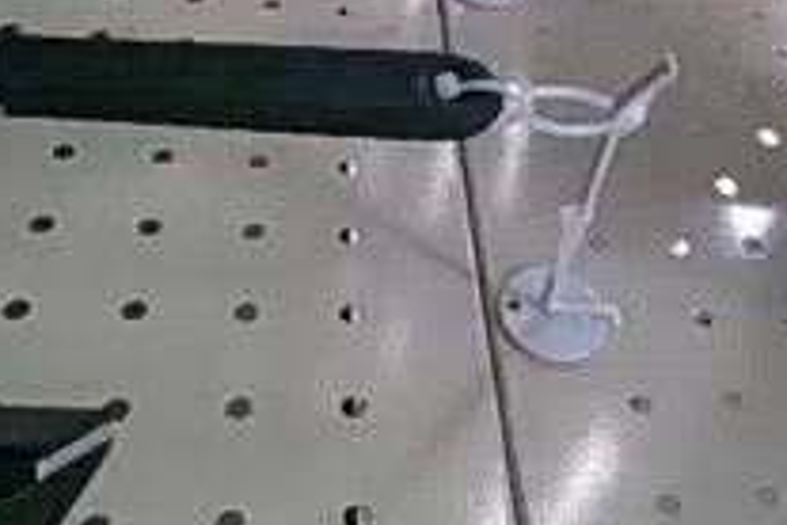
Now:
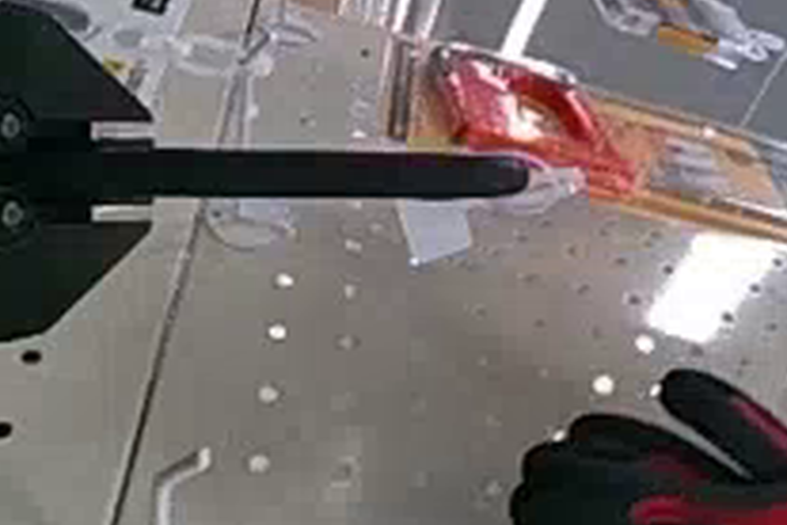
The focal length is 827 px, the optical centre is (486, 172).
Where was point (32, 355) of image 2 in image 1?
hidden
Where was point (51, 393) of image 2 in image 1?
hidden
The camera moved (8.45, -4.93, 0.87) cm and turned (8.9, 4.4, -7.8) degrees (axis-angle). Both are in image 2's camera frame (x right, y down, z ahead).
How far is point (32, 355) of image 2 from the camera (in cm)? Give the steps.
In image 1: hidden, so can't triangulate
Depth ≈ 28.4 cm
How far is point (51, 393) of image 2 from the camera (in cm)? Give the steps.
In image 1: hidden, so can't triangulate
Depth ≈ 27.4 cm
